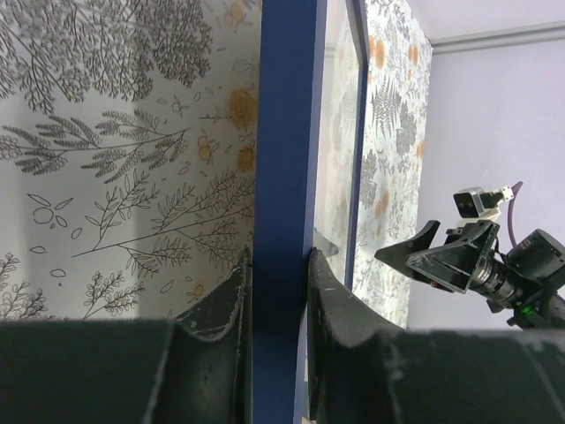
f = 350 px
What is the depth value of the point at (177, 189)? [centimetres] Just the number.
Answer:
22
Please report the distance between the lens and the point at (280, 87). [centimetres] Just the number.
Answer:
11
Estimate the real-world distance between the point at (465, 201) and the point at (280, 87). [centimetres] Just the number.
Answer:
49
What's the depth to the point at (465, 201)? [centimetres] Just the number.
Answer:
52
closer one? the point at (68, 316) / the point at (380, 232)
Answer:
point at (68, 316)
